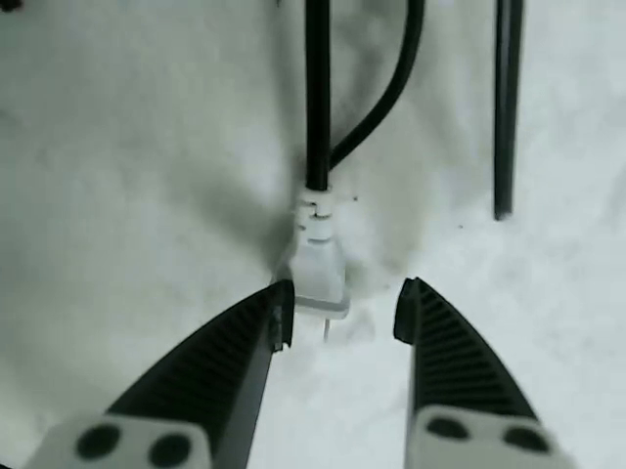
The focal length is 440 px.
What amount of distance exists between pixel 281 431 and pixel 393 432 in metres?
0.04

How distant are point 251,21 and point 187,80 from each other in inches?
0.77

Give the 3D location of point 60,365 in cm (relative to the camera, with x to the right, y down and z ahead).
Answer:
(-8.8, 4.9, 15.9)

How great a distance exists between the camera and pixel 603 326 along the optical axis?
0.13m

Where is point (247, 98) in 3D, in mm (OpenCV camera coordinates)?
(-13, -29, 99)

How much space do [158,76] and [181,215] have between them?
0.04 meters

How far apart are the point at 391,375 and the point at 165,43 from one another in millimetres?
118

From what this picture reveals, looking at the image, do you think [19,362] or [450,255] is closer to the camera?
[450,255]

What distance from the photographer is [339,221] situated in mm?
115

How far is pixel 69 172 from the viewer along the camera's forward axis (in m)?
0.11

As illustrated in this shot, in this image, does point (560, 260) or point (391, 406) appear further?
point (391, 406)

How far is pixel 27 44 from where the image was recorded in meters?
0.10

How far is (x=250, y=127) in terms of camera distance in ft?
0.34

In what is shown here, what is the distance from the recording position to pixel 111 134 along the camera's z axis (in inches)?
4.20

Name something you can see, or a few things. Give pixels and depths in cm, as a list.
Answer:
- white table (117, 146): 10.8 cm
- white two-prong plug (319, 266): 11.7 cm

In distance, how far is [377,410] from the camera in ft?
0.52

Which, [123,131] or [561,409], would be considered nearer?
[123,131]

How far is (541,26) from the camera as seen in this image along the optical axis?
0.09 metres
